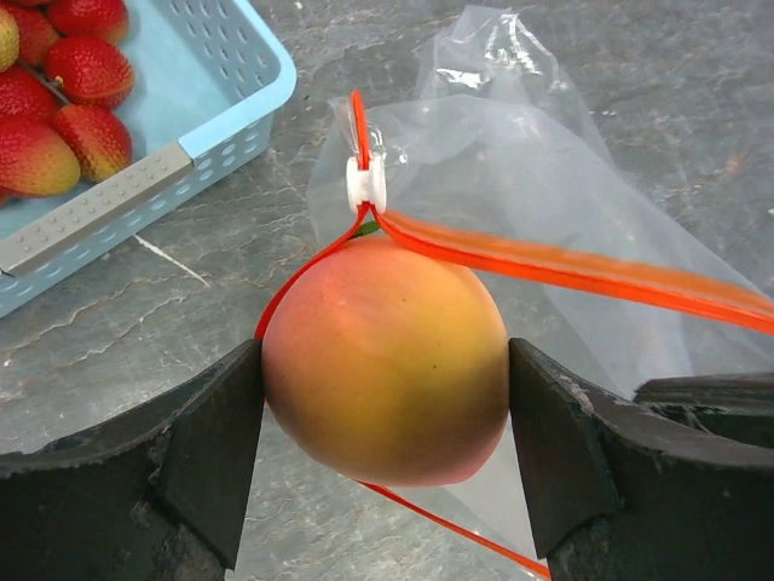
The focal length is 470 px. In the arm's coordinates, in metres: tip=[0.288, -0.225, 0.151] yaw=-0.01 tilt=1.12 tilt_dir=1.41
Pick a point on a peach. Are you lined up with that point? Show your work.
Peach: at (385, 357)
Spot straight below the gripper: (386, 350)
Error right in the picture ≈ -0.010 m
Error up in the picture ≈ -0.005 m
Picture right, in the arm's axes = (cos(yaw), sin(yaw)) = (cos(-0.01), sin(-0.01)) = (1.000, -0.010)
Picture up, in the arm's axes = (-sin(yaw), cos(yaw)) = (0.010, 1.000)
Move = error right · picture right + error up · picture up = -0.010 · (1.000, -0.010) + (-0.005) · (0.010, 1.000) = (-0.010, -0.005) m
Goal = tip + move = (0.288, -0.225) + (-0.010, -0.005) = (0.278, -0.230) m
Distance to move = √((-0.010)² + (-0.005)²) = 0.011 m
Lined up (within 0.02 m)? 0.011 < 0.02, so yes
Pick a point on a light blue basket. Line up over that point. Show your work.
Light blue basket: at (226, 61)
Spot straight below the gripper: (386, 350)
Error right in the picture ≈ -0.063 m
Error up in the picture ≈ 0.162 m
Picture right, in the arm's axes = (cos(yaw), sin(yaw)) = (cos(-0.01), sin(-0.01)) = (1.000, -0.010)
Picture up, in the arm's axes = (-sin(yaw), cos(yaw)) = (0.010, 1.000)
Move = error right · picture right + error up · picture up = -0.063 · (1.000, -0.010) + 0.162 · (0.010, 1.000) = (-0.061, 0.163) m
Goal = tip + move = (0.288, -0.225) + (-0.061, 0.163) = (0.227, -0.062) m
Distance to move = √((-0.061)² + 0.163²) = 0.174 m
Already lined up (within 0.02 m)? 0.174 ≥ 0.02, so no
